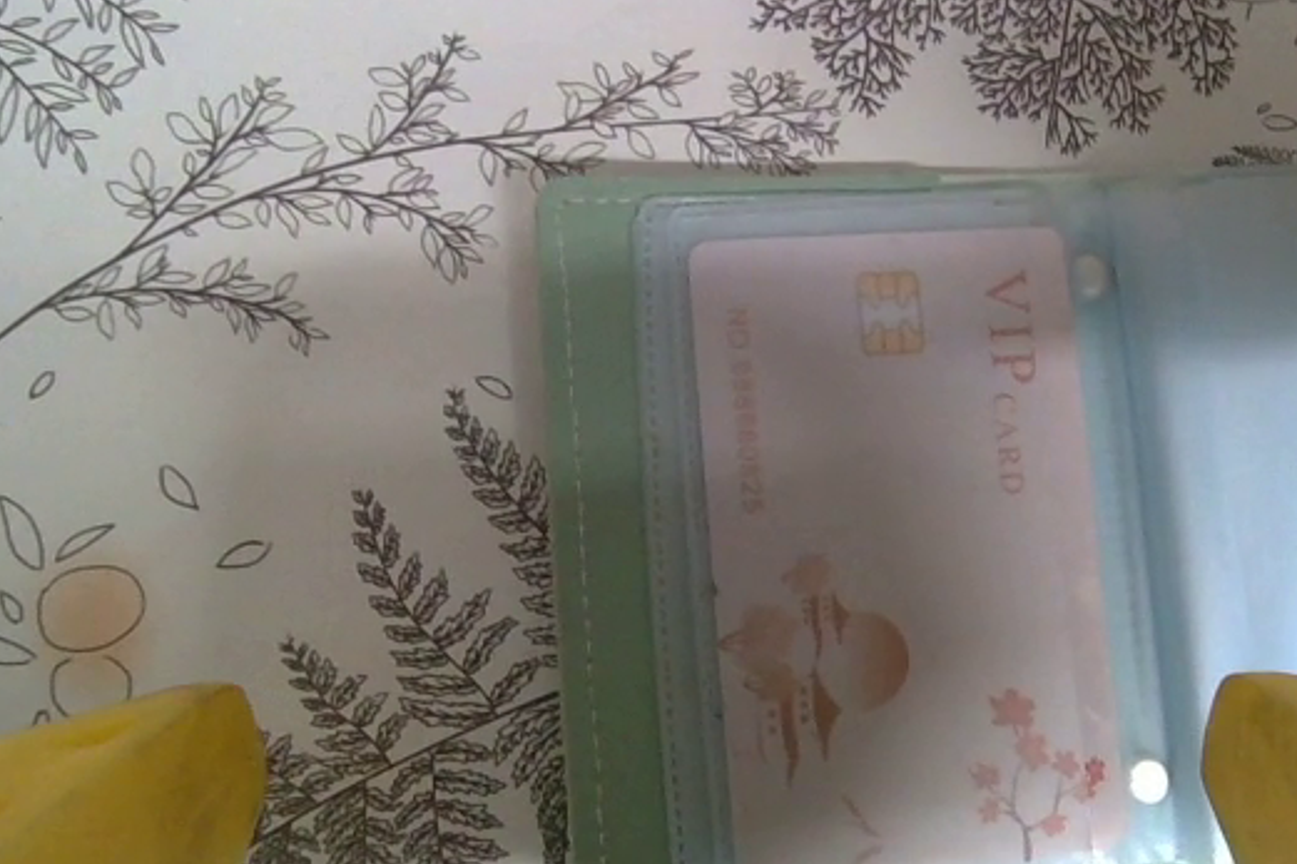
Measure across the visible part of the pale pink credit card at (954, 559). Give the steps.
True span ≈ 5.4 cm
Opposite edges: (712, 579), (1097, 548)
Span in pixels = √((1097 − 712)² + (579 − 548)²) = 386 px
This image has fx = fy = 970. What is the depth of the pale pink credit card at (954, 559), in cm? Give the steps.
Distance from the camera = focal length × true span ÷ span in pixels = 970 × 5.4 ÷ 386 = 13.6 cm
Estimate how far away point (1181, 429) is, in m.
0.139
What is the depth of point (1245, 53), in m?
0.156
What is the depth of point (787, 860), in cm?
12.3
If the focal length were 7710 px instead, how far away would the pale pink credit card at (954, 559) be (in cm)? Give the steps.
Distance from the camera = focal length × true span ÷ span in pixels = 7710 × 5.4 ÷ 386 = 107.9 cm
